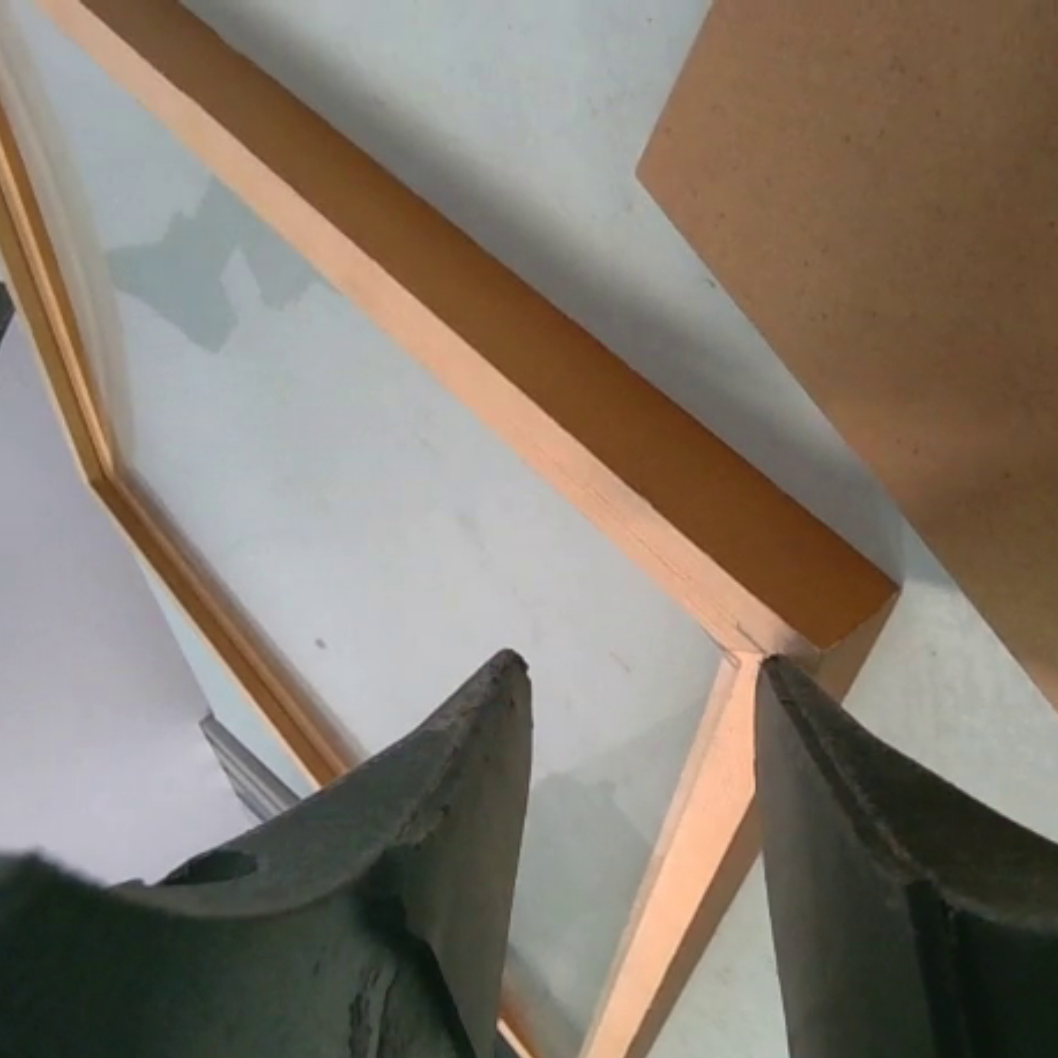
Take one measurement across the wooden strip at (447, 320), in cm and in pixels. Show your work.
Physical size ≈ 2.3 cm
Opposite edges: (417, 358), (496, 261)
Size in pixels = √((496 - 417)² + (358 - 261)²) = 125 px
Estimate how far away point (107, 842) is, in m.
0.771
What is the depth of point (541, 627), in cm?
24.7
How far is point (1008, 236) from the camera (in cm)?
11.0
